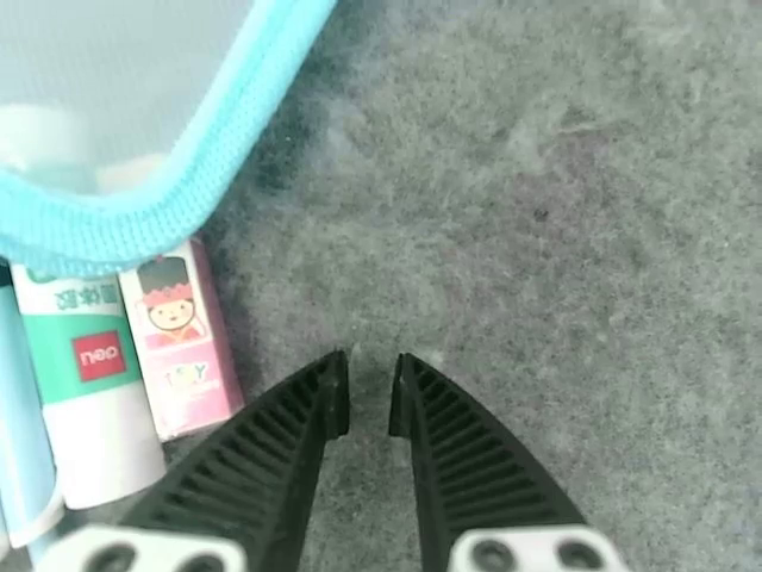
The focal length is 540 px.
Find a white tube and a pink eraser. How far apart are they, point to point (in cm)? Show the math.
White tube: at (89, 393), depth ≈ 12.1 cm
Pink eraser: at (185, 340), depth ≈ 12.7 cm
Offset in the image plane ≈ 2.2 cm
Depth offset = 12.7 − 12.1 = 0.6 cm
Distance = √(offset in the image plane² + depth offset²) = √(2.2² + 0.6²) = 2.3 cm
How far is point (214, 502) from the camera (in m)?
0.09
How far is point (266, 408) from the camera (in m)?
0.11
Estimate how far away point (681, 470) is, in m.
0.15
